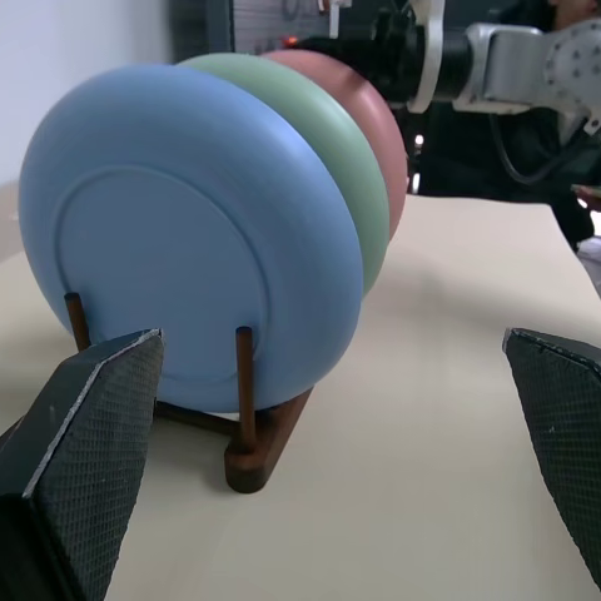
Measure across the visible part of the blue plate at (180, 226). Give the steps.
Real size ≈ 16.5 cm
Edges: (43, 122), (343, 350)
Size in pixels = sqrt((343 - 43)^2 + (350 - 122)^2) = 377 px
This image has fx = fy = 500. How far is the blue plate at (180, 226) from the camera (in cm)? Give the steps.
Distance = focal length * real size / size in pixels = 500 * 16.5 / 377 = 21.9 cm
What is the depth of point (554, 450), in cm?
8.3
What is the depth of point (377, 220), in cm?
25.3
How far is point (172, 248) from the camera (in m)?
0.21
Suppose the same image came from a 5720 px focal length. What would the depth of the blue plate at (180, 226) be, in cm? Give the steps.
Distance = focal length * real size / size in pixels = 5720 * 16.5 / 377 = 250.3 cm
